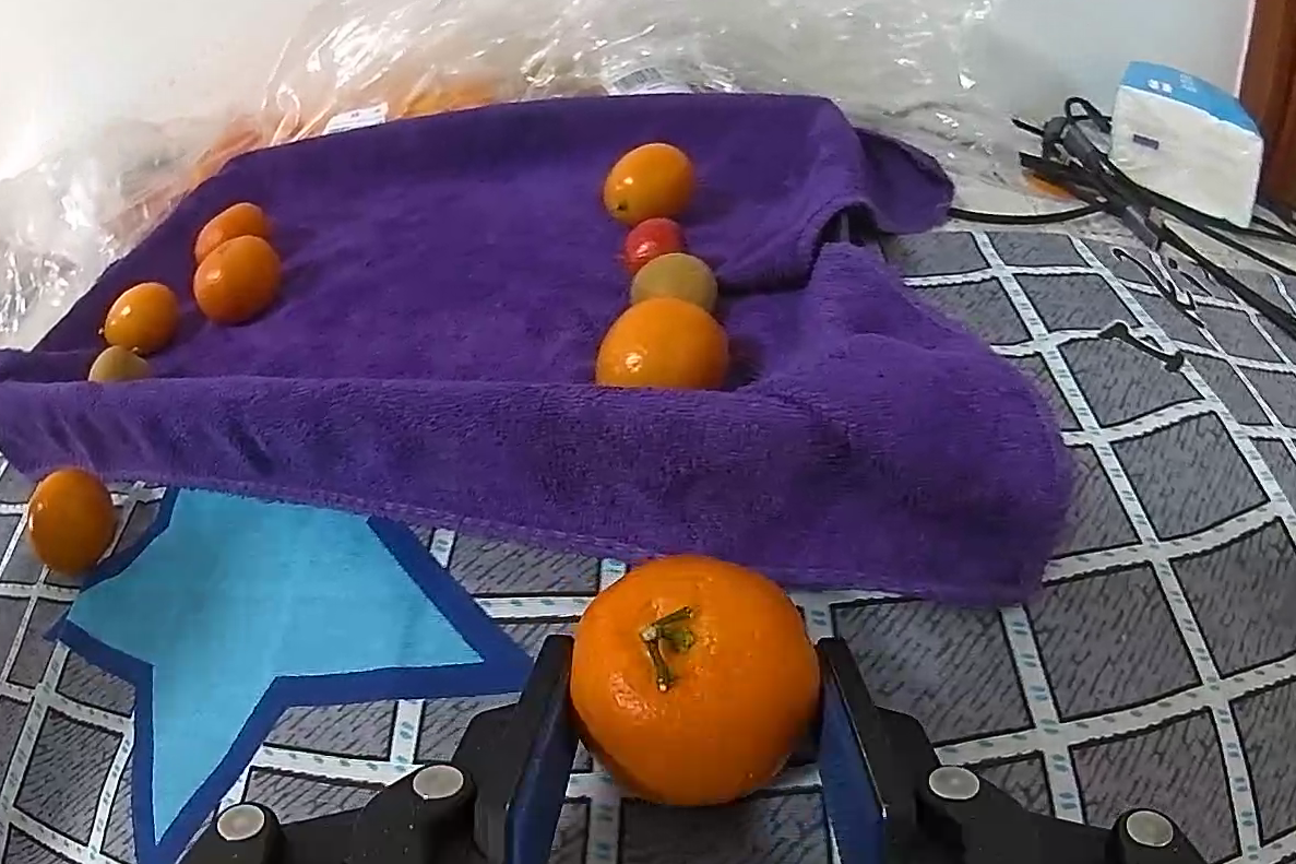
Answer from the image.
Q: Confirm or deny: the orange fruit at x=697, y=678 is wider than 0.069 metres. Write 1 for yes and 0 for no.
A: 0
